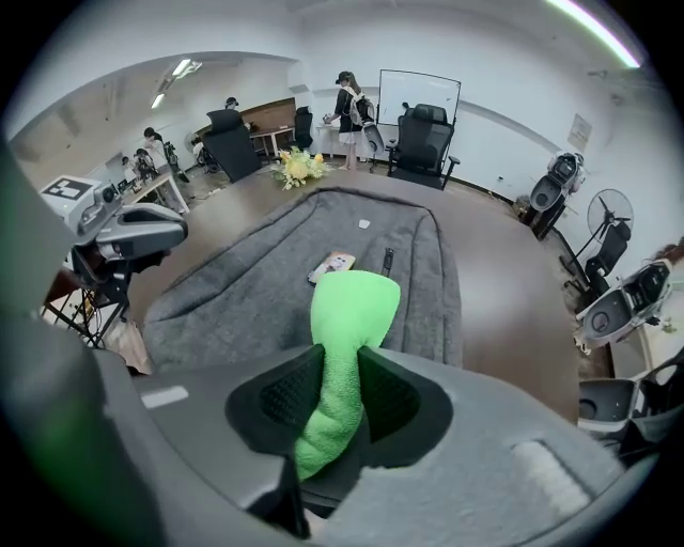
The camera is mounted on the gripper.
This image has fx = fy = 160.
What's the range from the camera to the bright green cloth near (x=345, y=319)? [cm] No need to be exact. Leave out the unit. 10
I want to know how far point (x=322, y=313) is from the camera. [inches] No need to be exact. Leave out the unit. 4
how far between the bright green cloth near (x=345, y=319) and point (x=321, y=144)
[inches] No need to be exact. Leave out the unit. 148
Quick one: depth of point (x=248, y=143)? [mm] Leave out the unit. 1034
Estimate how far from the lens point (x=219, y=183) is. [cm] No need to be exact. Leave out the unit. 274
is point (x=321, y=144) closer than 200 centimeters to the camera No
